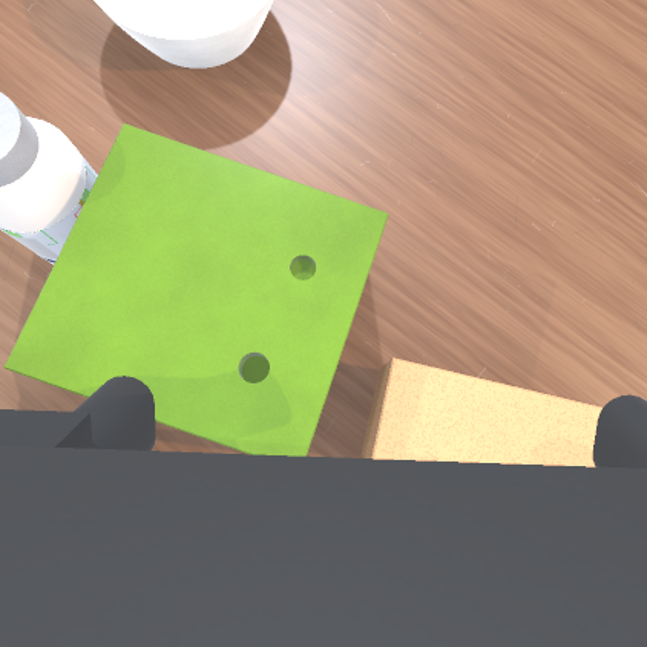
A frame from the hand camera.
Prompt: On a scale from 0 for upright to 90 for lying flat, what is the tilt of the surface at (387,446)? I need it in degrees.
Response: 90

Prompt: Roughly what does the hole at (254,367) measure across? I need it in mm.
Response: 11

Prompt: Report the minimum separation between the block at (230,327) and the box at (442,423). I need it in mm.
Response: 20

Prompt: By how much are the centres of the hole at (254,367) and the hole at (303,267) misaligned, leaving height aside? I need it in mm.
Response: 39

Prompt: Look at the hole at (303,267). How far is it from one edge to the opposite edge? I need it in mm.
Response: 9

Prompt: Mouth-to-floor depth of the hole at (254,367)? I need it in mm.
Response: 9

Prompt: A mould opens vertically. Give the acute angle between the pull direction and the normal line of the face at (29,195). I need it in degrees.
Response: 66

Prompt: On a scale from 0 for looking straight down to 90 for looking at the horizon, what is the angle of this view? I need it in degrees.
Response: 11

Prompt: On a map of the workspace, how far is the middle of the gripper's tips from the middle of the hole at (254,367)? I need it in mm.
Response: 39

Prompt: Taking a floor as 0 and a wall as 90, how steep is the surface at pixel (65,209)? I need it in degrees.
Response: 89

